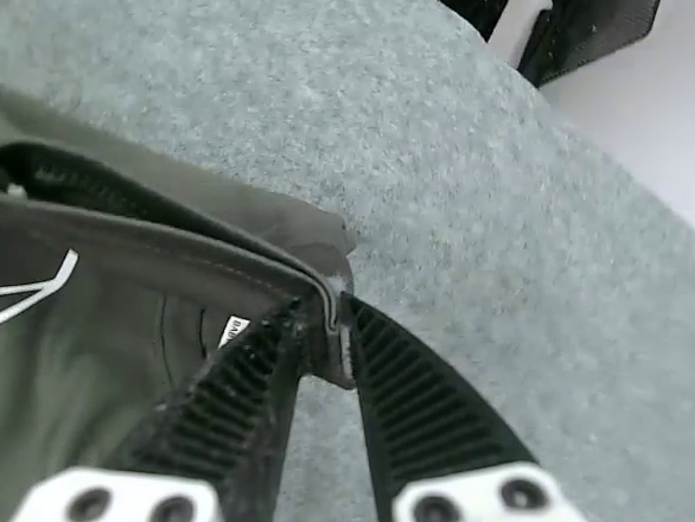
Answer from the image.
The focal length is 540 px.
Between the spot at [390, 400] and the spot at [655, 500], which is further from where the shot was taken?
The spot at [655, 500].
Please compute the straight-line distance between the spot at [458, 59] and the spot at [655, 500].
34.4 centimetres.
The spot at [474, 377] is how far from the camera?
34.3 centimetres.
